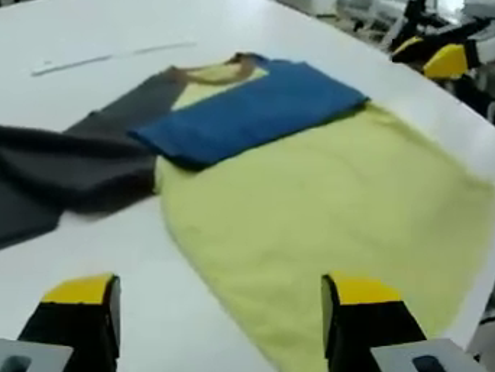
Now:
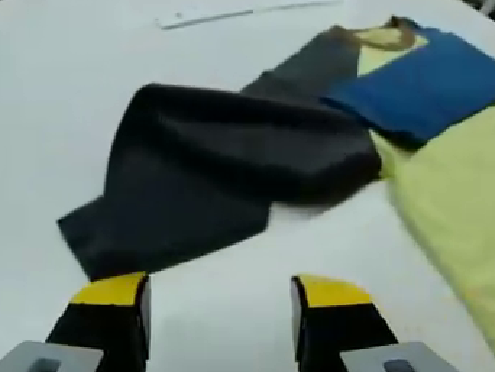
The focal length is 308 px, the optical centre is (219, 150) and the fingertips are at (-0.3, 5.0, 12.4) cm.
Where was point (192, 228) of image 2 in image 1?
[7, 226]
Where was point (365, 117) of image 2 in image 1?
[157, 146]
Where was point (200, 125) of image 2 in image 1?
[25, 155]
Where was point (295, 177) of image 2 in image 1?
[71, 193]
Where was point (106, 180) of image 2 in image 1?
out of view
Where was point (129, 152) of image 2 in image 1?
out of view
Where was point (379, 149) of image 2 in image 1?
[158, 171]
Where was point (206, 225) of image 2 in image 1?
[16, 224]
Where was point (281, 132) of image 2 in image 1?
[79, 160]
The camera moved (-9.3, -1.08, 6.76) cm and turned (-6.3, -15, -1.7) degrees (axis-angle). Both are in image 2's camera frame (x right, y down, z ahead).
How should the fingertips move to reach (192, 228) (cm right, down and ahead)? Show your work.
Same point in image 1: (7, 226)
Lens distortion: too large to triangulate
Depth ≈ 16.1 cm
Right of the camera ≈ -1.5 cm
Down from the camera ≈ 4.2 cm
From the fingertips = (right, down, depth) - fingertips = (-1.5, 4.2, 16.1) - (-0.3, 5.0, 12.4) = (-1.2, -0.8, 3.7) cm
Would closing now pinch that exact spot? no
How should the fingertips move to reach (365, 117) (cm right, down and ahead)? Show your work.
Same point in image 1: (157, 146)
Lens distortion: too large to triangulate
Depth ≈ 21.5 cm
Right of the camera ≈ 11.1 cm
Down from the camera ≈ -2.5 cm
From the fingertips = (right, down, depth) - fingertips = (11.1, -2.5, 21.5) - (-0.3, 5.0, 12.4) = (11.4, -7.5, 9.1) cm
Would closing now pinch that exact spot? no
